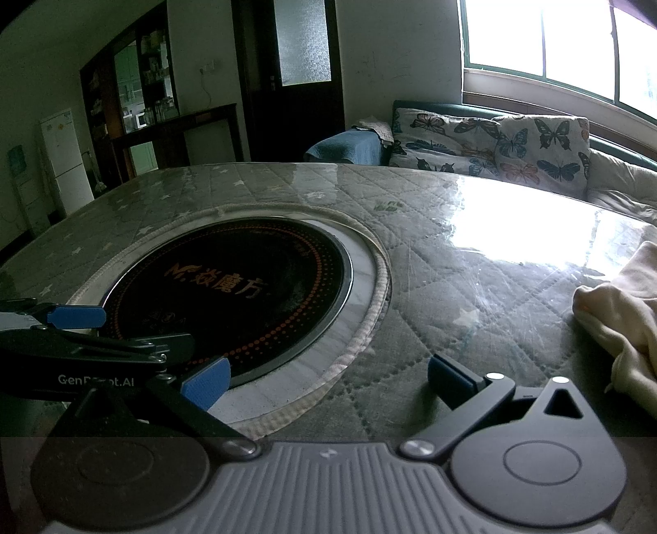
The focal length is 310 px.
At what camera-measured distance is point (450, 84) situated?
1466 mm

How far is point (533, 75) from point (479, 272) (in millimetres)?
2580

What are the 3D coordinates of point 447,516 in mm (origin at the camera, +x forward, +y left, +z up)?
(32, -17, -34)

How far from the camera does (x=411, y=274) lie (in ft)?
0.742

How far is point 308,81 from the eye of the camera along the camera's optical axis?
217.0cm

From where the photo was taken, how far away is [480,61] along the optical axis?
5.644 feet

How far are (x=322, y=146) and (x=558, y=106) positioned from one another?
1927mm

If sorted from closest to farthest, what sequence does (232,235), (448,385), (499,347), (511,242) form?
(448,385) < (499,347) < (511,242) < (232,235)

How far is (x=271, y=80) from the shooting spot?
6.983ft

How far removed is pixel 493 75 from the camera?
1.654 meters

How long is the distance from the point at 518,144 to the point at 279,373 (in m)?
1.686

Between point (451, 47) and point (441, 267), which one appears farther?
point (451, 47)

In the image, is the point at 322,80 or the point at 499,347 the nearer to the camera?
the point at 499,347

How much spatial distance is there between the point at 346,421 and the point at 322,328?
0.069m

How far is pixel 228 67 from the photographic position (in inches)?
75.91

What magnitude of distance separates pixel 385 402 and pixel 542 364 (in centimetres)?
9.9

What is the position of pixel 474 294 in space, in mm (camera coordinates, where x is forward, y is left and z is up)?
(200, -103, -8)

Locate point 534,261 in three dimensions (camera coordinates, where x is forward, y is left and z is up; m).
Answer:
(0.227, -0.182, 0.019)

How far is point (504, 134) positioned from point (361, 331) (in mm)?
1636

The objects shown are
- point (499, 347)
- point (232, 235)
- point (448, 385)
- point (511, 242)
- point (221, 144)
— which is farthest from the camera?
point (221, 144)

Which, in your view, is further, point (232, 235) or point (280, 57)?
point (280, 57)

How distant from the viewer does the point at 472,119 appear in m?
1.331

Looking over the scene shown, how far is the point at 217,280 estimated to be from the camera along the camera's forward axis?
0.245 meters
